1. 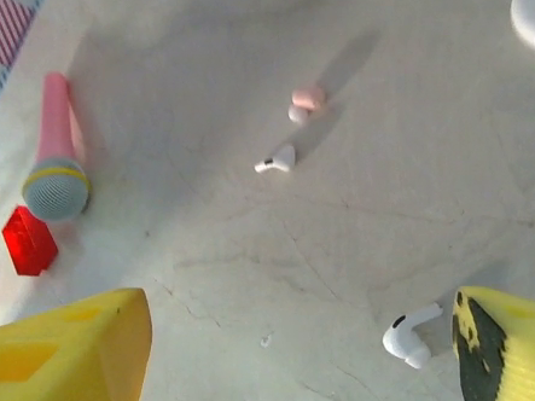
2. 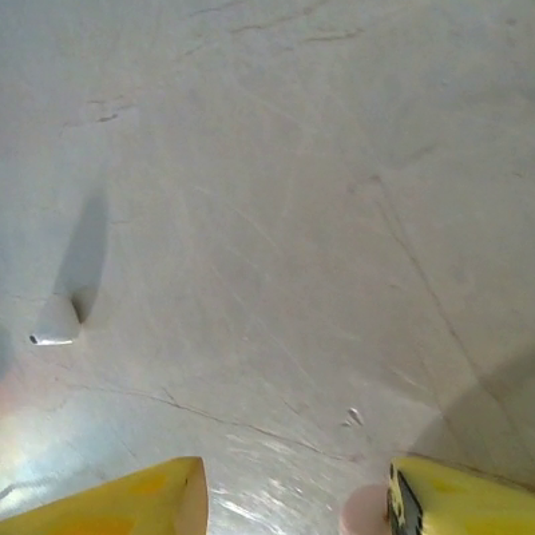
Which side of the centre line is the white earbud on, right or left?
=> left
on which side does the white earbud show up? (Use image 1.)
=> right
